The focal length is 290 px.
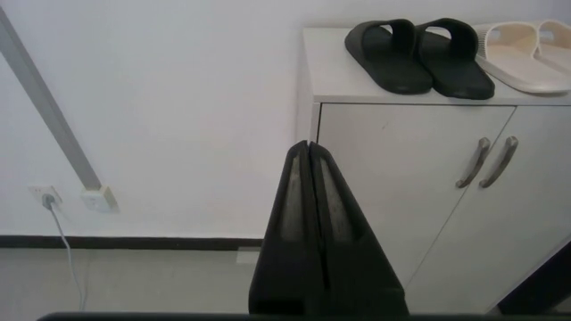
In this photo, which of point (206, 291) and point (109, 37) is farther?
point (206, 291)

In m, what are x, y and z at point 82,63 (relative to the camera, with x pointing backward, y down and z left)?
(-0.586, -0.204, 0.404)

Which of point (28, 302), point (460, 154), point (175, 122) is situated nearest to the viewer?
point (460, 154)

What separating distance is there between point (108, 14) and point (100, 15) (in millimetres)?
15

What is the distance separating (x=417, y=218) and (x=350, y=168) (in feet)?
0.59

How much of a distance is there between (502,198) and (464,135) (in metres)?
0.17

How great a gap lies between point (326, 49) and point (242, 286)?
743 millimetres

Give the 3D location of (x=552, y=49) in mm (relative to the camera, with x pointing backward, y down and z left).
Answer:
(-416, -167, -393)

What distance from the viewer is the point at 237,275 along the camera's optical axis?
941 millimetres

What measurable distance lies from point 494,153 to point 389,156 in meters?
0.15

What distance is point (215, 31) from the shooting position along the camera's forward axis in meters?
0.55

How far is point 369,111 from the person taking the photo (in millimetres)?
349

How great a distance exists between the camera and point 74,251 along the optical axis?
0.97 m

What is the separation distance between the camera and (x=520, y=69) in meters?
0.38

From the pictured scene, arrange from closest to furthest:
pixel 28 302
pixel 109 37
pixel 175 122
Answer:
pixel 109 37 < pixel 175 122 < pixel 28 302

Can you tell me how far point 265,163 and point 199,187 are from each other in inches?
8.07

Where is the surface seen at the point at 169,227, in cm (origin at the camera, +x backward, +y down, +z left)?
(-92.2, 20.1, 35.8)

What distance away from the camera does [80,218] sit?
88.9cm

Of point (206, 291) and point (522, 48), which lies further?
point (206, 291)

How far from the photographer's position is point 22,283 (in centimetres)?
90.2

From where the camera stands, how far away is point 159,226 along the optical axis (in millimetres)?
918

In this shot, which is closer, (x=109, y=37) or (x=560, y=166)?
(x=560, y=166)

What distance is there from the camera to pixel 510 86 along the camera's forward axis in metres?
0.37
